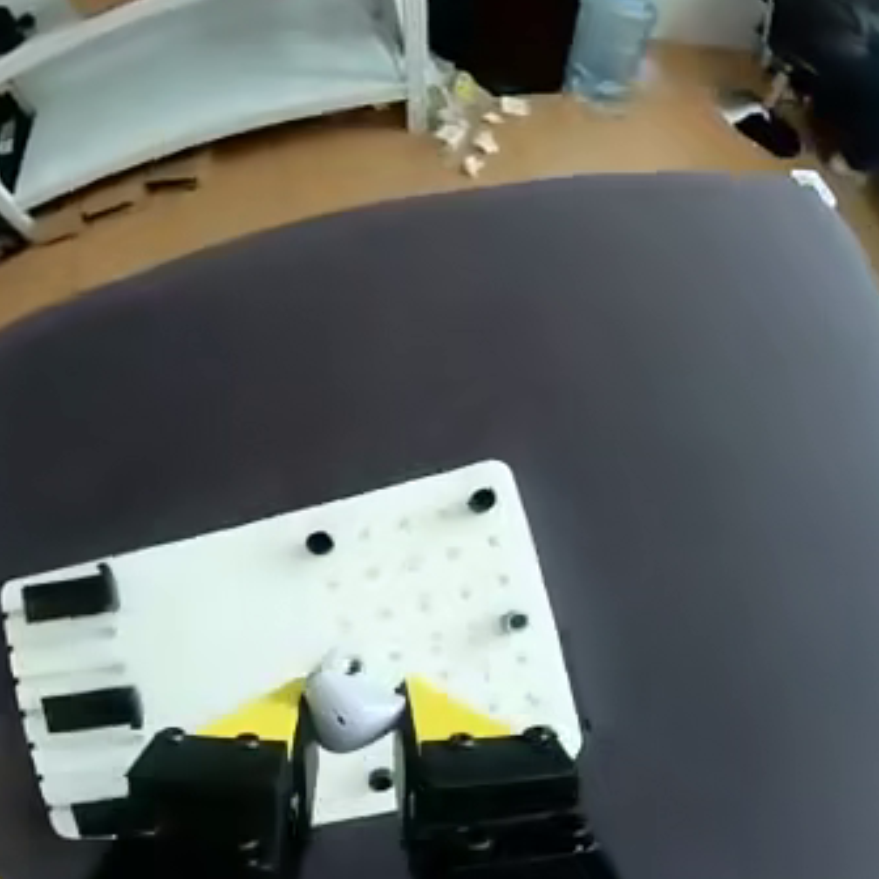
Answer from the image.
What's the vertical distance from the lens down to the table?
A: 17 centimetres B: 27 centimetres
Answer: B
